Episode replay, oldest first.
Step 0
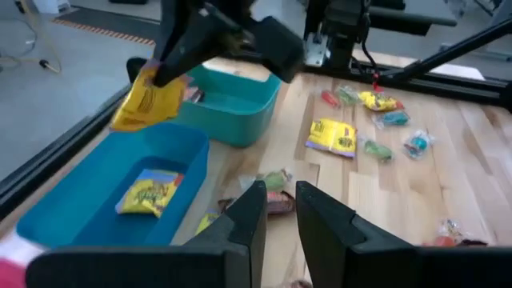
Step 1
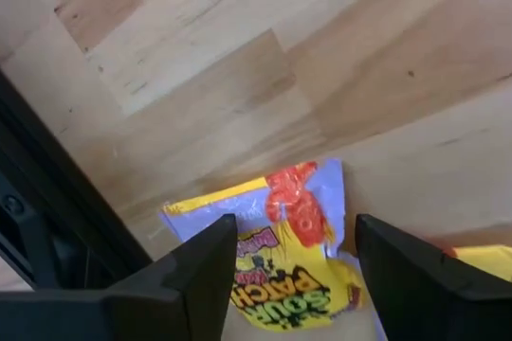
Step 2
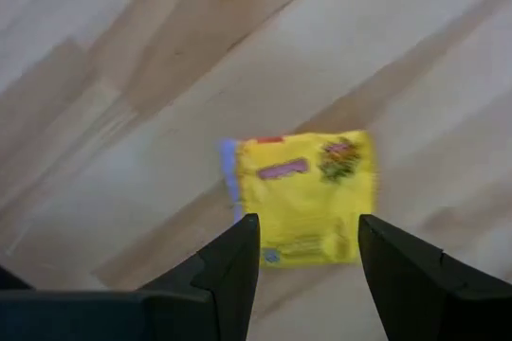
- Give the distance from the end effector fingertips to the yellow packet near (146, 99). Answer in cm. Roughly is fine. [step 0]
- 17 centimeters
